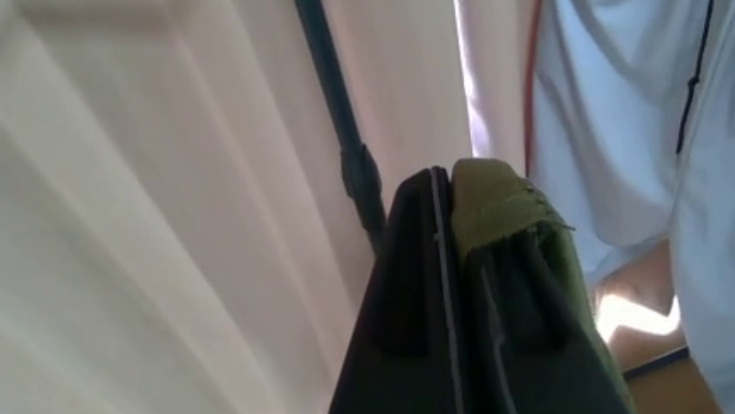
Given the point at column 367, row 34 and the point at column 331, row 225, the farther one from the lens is the point at column 331, row 225.
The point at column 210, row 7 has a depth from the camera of 21.9 inches.
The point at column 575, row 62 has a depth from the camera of 25.4 inches.
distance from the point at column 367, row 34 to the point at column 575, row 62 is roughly 9.8 inches
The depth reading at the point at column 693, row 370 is 42.7 inches.
